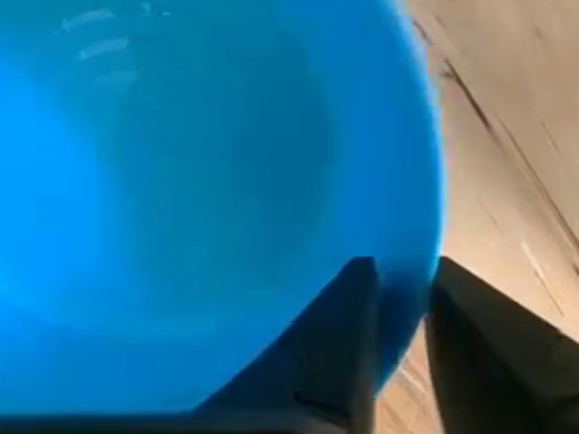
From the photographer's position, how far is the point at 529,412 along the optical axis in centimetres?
6.0

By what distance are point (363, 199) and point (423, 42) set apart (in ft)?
0.127

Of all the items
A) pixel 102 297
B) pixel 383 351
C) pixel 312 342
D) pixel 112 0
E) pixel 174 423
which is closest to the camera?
pixel 174 423

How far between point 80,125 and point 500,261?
101mm

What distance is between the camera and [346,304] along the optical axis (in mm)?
85

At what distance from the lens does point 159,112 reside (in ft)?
0.433

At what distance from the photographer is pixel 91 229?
0.462 ft

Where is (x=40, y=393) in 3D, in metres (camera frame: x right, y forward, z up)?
(-0.050, 0.132, -0.036)

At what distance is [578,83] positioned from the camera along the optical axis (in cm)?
13.1

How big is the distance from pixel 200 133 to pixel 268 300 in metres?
0.040

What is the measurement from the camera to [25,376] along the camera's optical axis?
0.133m

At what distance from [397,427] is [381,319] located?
2.86 inches

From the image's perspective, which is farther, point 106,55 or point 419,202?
point 106,55

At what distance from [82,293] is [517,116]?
0.106 metres

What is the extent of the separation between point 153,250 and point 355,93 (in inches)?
2.34

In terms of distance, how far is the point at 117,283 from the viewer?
0.144 meters

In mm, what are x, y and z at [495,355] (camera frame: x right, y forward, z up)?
(23, 68, -16)

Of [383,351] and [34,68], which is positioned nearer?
[383,351]

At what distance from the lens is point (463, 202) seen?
141mm

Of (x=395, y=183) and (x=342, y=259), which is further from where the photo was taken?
(x=342, y=259)

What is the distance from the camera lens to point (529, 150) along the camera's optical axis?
13.6cm

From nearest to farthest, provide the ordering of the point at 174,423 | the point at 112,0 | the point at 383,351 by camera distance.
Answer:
the point at 174,423
the point at 383,351
the point at 112,0

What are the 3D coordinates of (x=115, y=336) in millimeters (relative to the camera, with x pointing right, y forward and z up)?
(-38, 144, -27)
